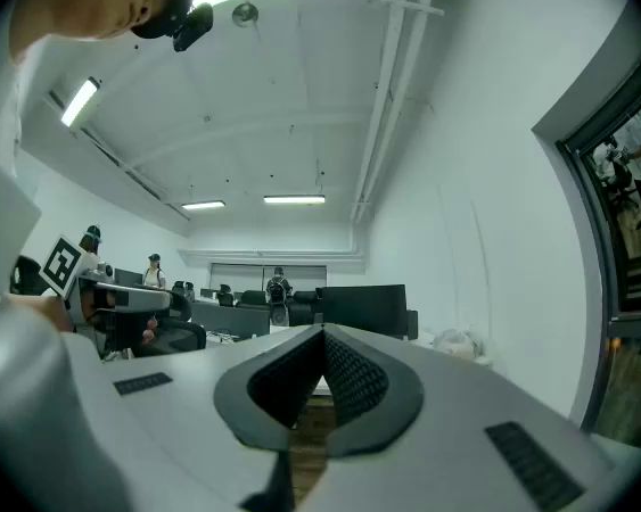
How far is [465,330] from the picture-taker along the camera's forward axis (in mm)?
935

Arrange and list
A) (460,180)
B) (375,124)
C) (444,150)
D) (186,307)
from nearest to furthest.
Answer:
(186,307)
(460,180)
(444,150)
(375,124)

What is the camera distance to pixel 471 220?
0.886m

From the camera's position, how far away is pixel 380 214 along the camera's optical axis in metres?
3.106

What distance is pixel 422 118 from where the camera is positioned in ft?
4.100

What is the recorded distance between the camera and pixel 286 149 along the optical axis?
2669 mm

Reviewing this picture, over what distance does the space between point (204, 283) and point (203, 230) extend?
1.636m

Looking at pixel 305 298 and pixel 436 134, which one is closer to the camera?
pixel 436 134

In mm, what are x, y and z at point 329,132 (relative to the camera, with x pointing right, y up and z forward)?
(135, 1913, 2295)

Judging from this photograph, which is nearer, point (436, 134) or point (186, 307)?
point (186, 307)

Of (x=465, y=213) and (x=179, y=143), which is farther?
(x=179, y=143)

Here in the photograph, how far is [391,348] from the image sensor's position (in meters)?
0.076

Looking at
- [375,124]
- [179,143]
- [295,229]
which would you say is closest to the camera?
[375,124]

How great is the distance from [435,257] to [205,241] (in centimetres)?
555.8

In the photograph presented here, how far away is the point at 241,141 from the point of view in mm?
2468

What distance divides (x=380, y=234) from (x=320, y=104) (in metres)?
2.418

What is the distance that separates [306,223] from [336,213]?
0.809 metres

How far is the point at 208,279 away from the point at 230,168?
3420 millimetres

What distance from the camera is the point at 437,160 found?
46.37 inches

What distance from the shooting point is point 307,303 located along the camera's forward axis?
2.526 metres

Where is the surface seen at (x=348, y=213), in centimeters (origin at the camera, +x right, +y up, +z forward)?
(73.0, 109.4, 428.2)

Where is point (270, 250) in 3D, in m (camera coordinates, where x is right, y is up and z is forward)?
(-1.266, 0.123, 4.256)

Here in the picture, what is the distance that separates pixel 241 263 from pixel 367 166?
4129 mm
